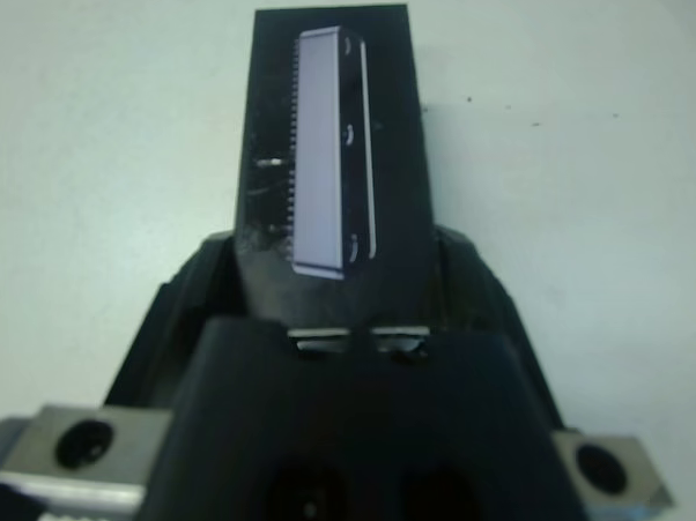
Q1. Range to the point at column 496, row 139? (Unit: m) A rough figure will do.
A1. about 0.16 m

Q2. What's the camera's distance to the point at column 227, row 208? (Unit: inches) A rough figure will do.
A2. about 6 in

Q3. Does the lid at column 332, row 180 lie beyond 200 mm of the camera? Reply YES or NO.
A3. NO

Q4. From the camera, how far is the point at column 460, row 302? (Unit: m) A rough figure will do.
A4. about 0.08 m

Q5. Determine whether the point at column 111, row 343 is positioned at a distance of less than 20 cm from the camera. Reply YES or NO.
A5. YES

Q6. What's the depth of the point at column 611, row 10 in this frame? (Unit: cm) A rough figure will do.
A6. about 17 cm

